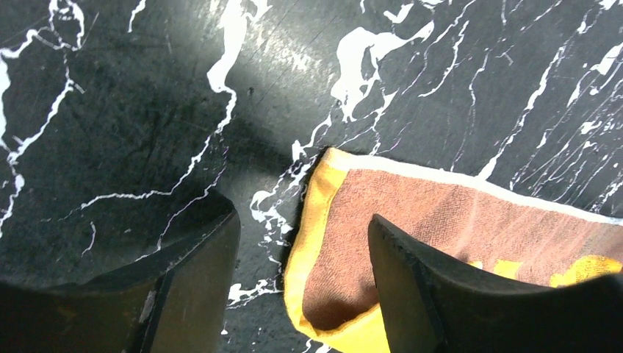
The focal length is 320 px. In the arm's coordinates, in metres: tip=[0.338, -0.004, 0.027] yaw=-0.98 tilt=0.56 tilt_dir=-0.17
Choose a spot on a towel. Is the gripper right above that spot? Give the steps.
Towel: at (544, 243)
Spot straight below the gripper: (292, 206)
Offset right in the picture ≈ 0.232 m
Offset up in the picture ≈ -0.093 m
Picture right, in the arm's axes = (cos(yaw), sin(yaw)) = (cos(-0.98), sin(-0.98)) = (0.557, -0.830)
Picture up, in the arm's axes = (-sin(yaw), cos(yaw)) = (0.830, 0.557)
Move = offset right * picture right + offset up * picture up = 0.232 * (0.557, -0.830) + (-0.093) * (0.830, 0.557) = (0.052, -0.244) m
Goal = tip + move = (0.338, -0.004) + (0.052, -0.244) = (0.390, -0.248) m
Distance to move = sqrt(0.052^2 + (-0.244)^2) = 0.249 m
Lined up (within 0.02 m)? 0.249 >= 0.02, so no
